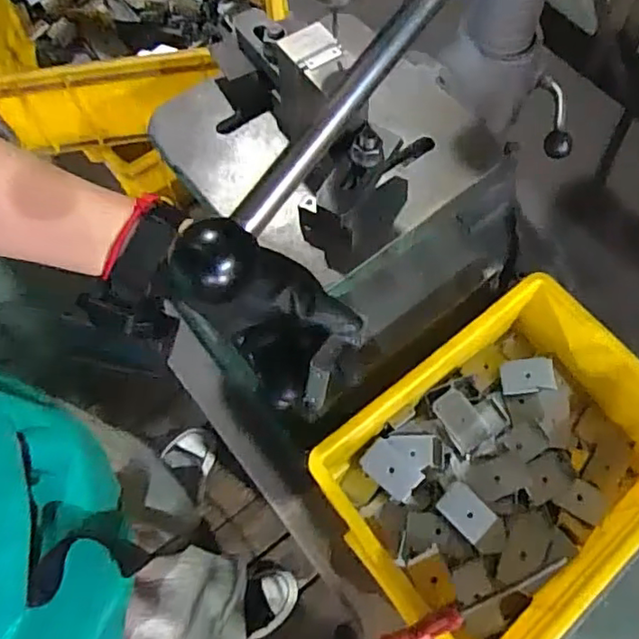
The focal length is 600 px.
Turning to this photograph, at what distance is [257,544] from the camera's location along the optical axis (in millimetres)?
1274

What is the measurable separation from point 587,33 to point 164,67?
88.5cm

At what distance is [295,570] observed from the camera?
4.098ft

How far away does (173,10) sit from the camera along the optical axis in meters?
0.755

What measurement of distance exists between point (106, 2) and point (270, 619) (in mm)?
1065

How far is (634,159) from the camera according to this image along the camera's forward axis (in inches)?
32.26

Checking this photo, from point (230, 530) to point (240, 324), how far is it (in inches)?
38.53

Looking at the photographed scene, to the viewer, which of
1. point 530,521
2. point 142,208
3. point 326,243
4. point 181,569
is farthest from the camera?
point 181,569

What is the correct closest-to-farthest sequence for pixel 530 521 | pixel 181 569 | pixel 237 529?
pixel 530 521 < pixel 181 569 < pixel 237 529

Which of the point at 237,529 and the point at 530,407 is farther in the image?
the point at 237,529

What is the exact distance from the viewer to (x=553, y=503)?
0.636 meters

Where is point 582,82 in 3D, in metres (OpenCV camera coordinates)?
(0.444, -0.400, 0.935)

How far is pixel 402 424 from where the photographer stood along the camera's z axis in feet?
2.174

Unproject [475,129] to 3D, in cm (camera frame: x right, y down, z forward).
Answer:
(14.6, -17.8, 53.2)

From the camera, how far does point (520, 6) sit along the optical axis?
53.3cm

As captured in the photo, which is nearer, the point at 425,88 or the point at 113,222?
the point at 113,222

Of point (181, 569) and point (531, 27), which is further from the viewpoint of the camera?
point (181, 569)

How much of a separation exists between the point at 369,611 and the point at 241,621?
23.58 inches

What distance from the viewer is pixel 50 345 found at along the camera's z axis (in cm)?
69.6

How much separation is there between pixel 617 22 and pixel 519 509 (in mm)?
1006

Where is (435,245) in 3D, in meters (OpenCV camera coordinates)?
(0.143, -0.092, 0.711)

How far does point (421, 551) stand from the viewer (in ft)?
2.046

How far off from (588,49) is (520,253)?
0.689 metres
